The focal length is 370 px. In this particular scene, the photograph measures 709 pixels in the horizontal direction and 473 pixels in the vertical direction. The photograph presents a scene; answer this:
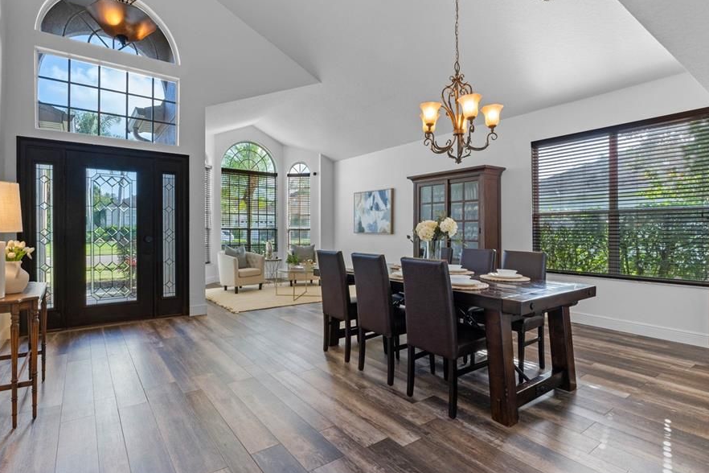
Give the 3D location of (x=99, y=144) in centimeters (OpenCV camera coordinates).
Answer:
(-295, -107, 415)

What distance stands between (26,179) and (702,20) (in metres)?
5.70

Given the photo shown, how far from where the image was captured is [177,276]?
15.5ft

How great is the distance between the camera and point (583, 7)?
326 cm

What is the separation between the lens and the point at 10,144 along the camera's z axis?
12.0ft

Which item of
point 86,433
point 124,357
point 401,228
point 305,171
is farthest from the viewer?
point 305,171

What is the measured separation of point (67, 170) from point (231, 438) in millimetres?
3681

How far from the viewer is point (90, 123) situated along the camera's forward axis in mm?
4158

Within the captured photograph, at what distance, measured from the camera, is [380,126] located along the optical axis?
633 cm

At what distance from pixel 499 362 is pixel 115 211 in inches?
170

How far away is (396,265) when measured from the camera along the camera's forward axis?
3667 mm

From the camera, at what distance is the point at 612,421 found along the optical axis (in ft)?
7.58

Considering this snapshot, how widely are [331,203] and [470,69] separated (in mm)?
4550

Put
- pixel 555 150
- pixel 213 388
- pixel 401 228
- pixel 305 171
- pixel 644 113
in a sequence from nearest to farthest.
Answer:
pixel 213 388, pixel 644 113, pixel 555 150, pixel 401 228, pixel 305 171

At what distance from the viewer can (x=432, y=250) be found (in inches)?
119

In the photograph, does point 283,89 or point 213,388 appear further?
point 283,89

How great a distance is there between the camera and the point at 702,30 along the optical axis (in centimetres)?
228

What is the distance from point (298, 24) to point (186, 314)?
13.0ft

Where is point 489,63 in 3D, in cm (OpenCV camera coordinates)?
(153, -197, 429)

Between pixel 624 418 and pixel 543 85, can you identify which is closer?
pixel 624 418

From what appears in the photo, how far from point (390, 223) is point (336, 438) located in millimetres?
5165

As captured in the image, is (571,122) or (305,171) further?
(305,171)

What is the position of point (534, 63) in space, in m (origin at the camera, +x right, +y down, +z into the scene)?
(1.92, -1.86, 4.08)
